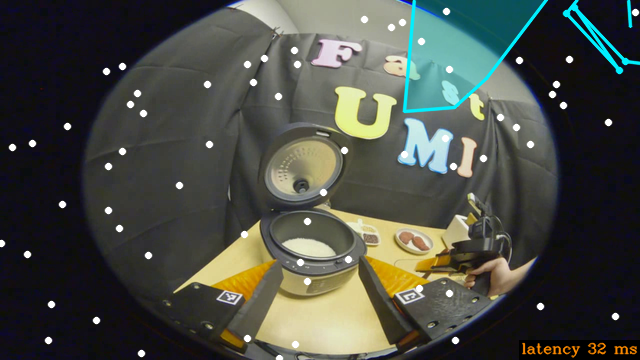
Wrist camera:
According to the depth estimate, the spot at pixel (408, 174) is 860 millimetres from the camera.
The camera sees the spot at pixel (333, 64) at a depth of 700 millimetres.
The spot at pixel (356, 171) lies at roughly 878 millimetres from the camera.
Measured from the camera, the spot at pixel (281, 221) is 421 millimetres away.
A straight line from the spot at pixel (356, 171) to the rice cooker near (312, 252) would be 593 millimetres long.
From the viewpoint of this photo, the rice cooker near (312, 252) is 424 millimetres away.
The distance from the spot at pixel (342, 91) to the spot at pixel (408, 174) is 673 millimetres.
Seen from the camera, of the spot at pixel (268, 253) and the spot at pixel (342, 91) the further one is the spot at pixel (342, 91).
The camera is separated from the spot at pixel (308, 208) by 500 millimetres.
